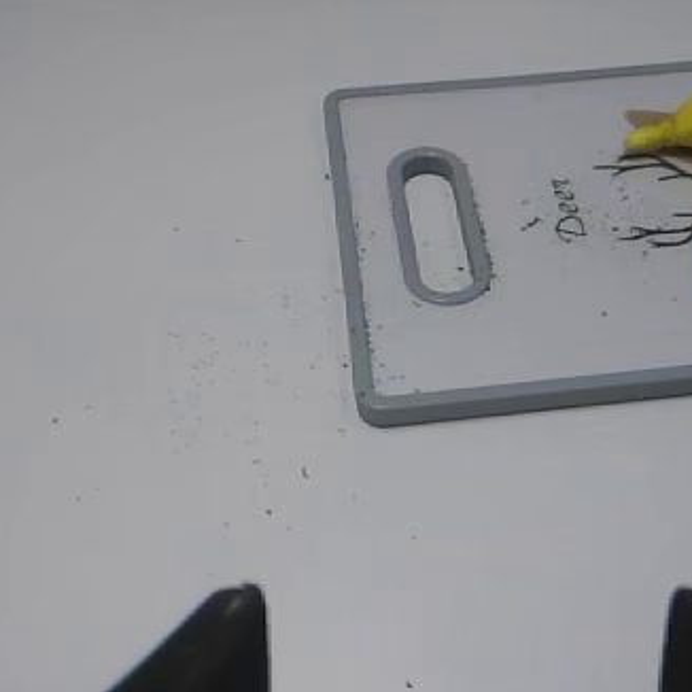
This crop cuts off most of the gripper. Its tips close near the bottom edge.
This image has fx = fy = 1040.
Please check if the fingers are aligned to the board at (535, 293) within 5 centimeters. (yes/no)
no
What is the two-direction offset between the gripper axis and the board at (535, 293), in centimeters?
3.6 centimeters to the right; 5.1 centimeters down
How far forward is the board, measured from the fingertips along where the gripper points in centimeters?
35.1 centimeters
